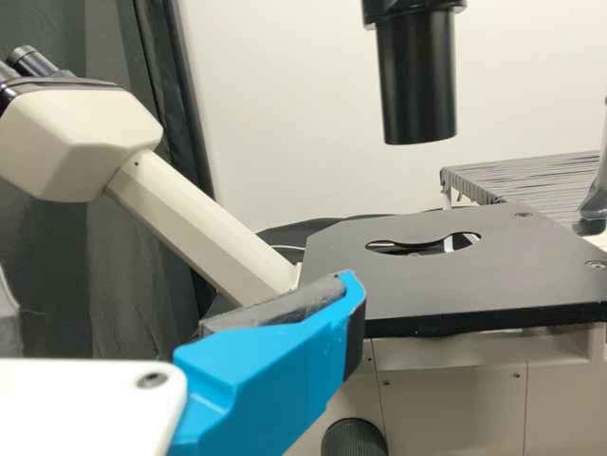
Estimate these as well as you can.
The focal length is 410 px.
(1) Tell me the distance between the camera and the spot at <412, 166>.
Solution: 1.049 m.
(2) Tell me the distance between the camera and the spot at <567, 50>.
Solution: 0.921 m.
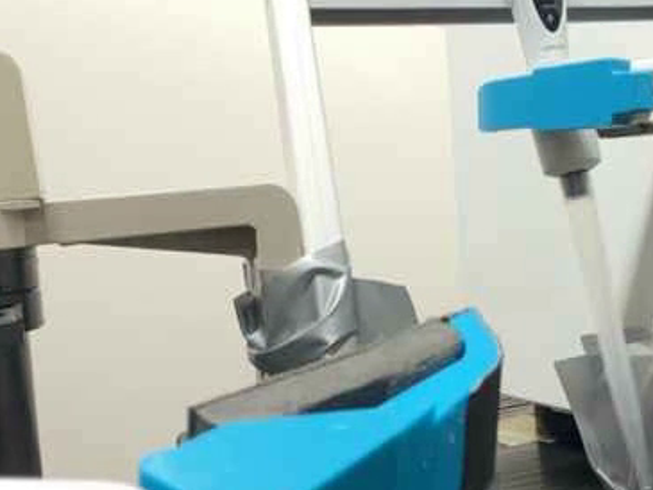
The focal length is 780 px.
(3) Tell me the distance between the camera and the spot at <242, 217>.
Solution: 0.378 m.
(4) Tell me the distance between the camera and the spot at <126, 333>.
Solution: 1.155 m.
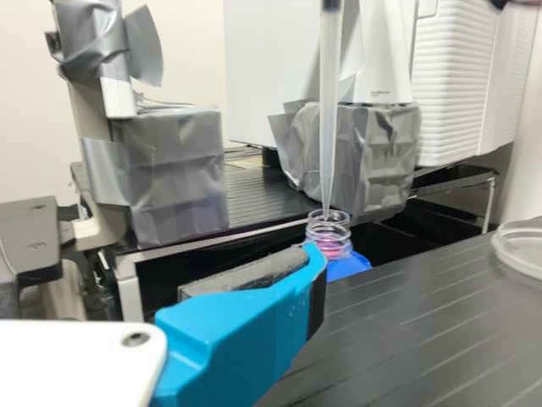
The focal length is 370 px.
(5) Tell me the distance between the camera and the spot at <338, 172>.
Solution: 0.407 m.
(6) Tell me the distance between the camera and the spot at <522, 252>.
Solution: 0.306 m.
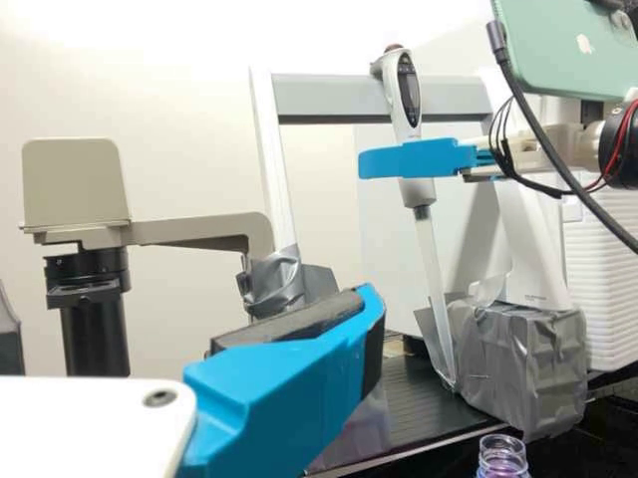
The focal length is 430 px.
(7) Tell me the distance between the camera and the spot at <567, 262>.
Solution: 0.487 m.
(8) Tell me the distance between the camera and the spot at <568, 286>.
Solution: 0.488 m.
